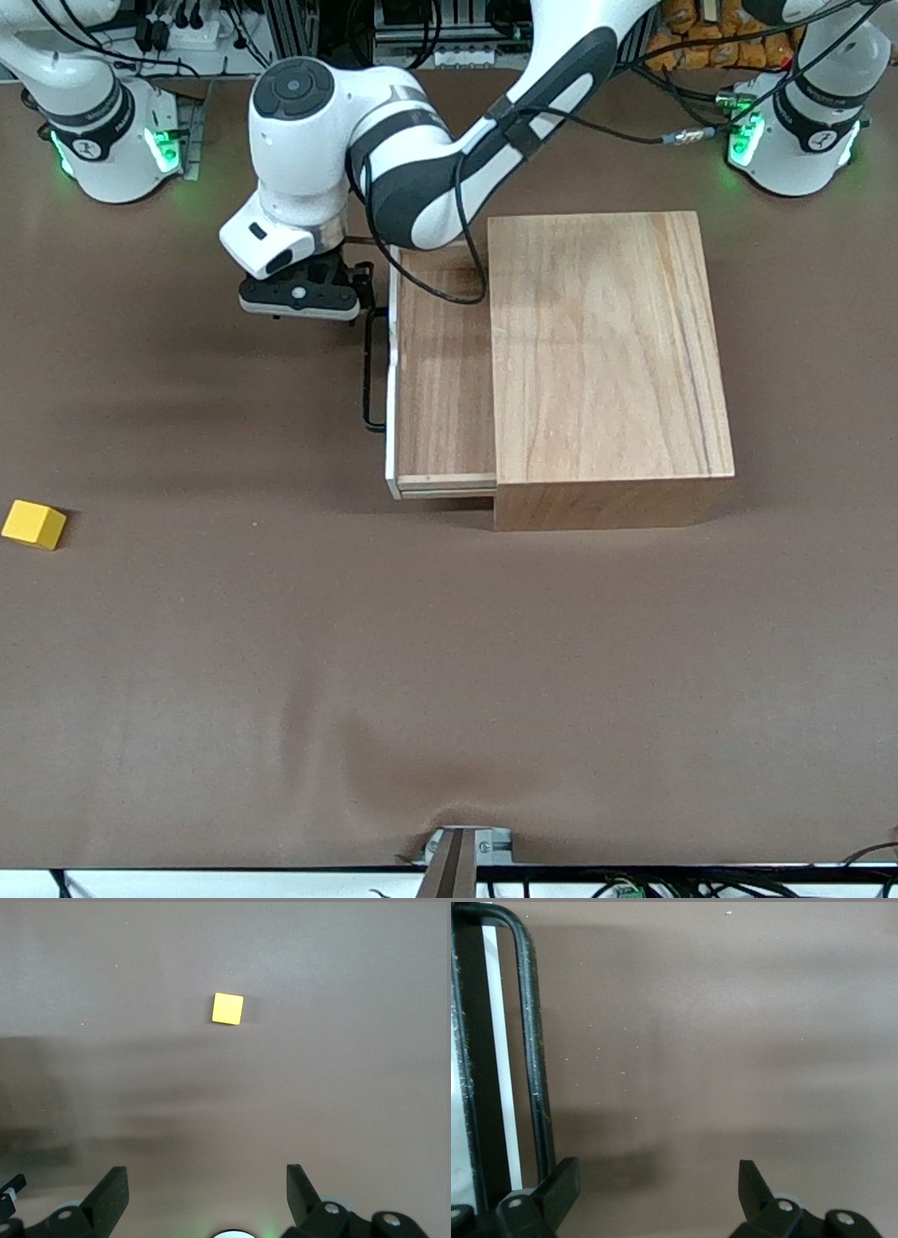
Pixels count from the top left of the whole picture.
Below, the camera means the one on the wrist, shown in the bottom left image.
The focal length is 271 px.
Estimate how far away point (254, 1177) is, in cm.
62.0
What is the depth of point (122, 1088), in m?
0.57
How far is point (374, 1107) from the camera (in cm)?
57.0
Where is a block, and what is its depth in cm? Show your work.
Pixel: (229, 1008)
Endpoints: (213, 1007), (242, 1011)
Size in pixels = √((242 - 213)² + (1011 - 1007)²) = 29 px
Physical size ≈ 5.2 cm
Depth = focal length · physical size / size in pixels = 271 · 5.2 / 29 = 48.6 cm
